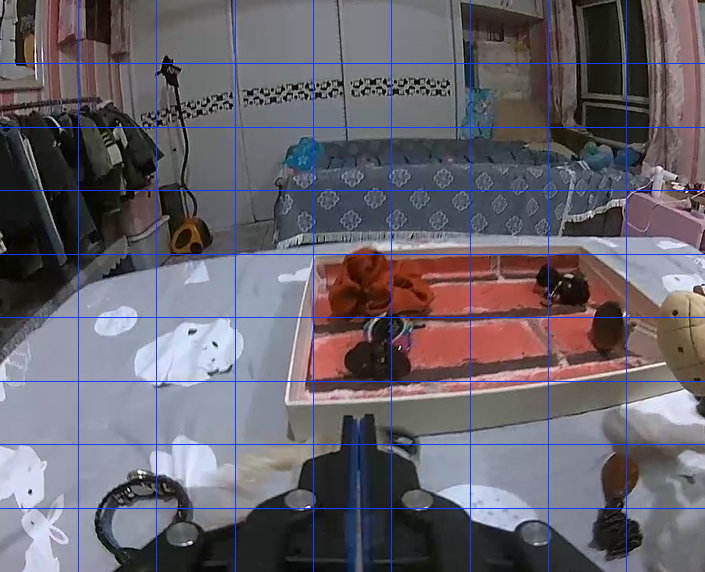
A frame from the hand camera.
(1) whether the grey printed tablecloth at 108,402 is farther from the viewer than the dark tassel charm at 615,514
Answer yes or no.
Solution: Yes.
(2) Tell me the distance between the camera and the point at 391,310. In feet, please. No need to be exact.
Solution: Approx. 1 foot.
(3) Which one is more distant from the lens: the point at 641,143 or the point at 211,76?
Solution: The point at 211,76.
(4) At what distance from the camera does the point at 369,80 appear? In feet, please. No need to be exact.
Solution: Approx. 10 feet.
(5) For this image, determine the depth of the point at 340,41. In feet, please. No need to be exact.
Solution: Approx. 9 feet.
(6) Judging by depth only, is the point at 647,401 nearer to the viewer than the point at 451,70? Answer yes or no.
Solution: Yes.
